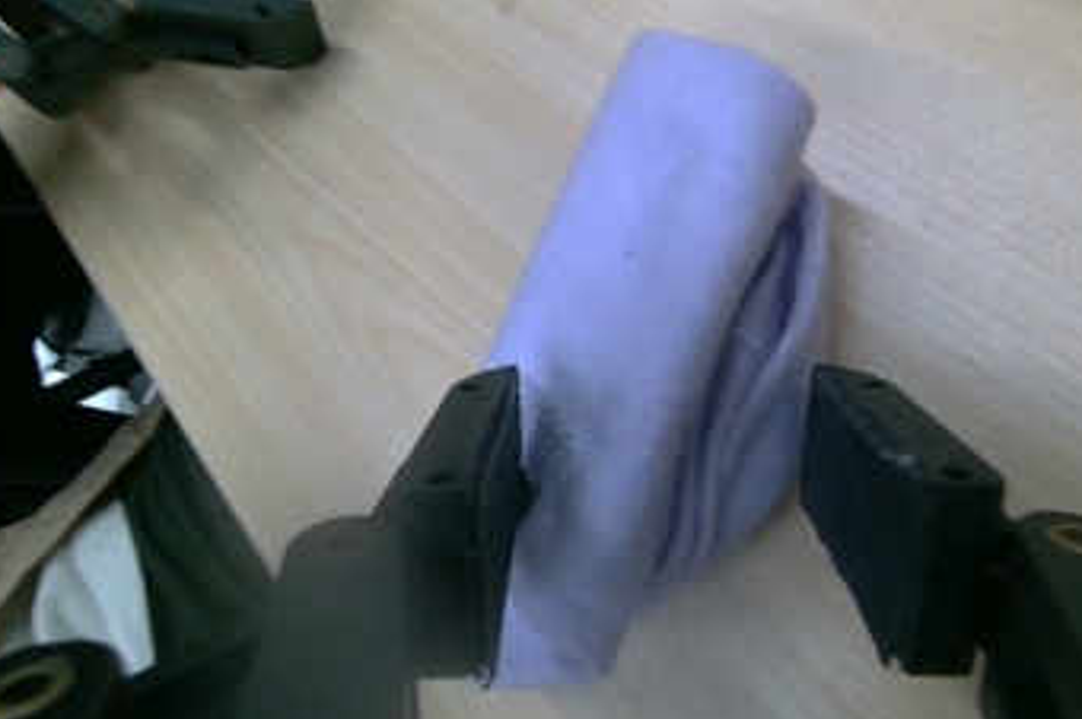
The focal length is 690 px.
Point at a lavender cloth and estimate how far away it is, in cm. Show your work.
Position in the image: (663, 335)
Endpoints: (590, 678), (716, 44)
Span in the image = √((716 - 590)² + (678 - 44)²) = 646 px
Actual span ≈ 9.4 cm
Distance = focal length × actual span / span in the image = 690 × 9.4 / 646 = 10.0 cm
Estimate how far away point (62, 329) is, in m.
1.426
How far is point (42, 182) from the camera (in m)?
0.264
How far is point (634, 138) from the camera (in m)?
0.106
